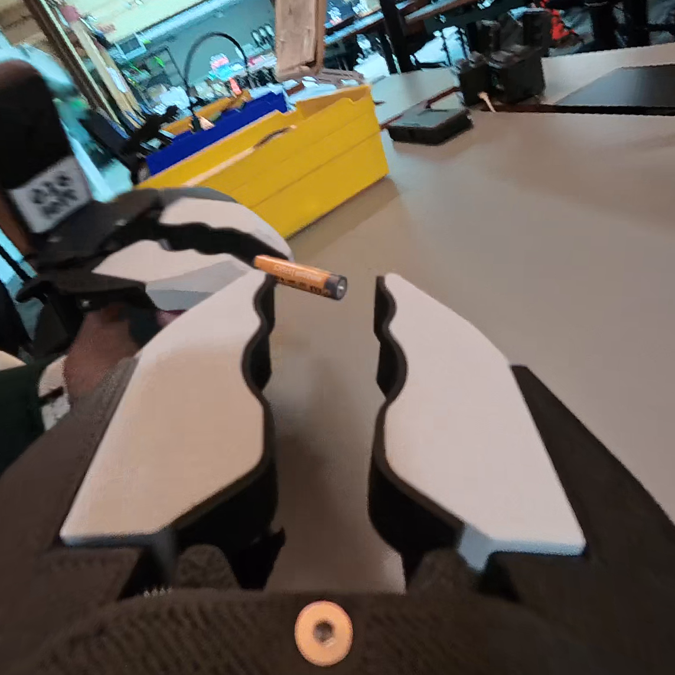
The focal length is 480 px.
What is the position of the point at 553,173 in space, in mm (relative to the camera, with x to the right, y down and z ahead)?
(183, -142, 399)

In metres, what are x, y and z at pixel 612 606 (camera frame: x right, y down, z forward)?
(0.033, 0.032, 0.061)

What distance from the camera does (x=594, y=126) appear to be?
17.26 inches

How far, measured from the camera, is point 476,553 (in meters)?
0.067

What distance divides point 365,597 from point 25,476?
2.08 inches

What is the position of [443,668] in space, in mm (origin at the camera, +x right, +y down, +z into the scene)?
(11, 33, 51)

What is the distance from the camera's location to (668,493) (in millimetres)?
175

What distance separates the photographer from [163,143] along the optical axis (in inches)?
46.16

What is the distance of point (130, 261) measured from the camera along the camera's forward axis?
0.724 feet

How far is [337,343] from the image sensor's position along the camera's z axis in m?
0.329

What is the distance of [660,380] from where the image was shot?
0.210 meters

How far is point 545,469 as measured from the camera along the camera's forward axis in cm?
7.6

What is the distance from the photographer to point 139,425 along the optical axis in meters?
0.080
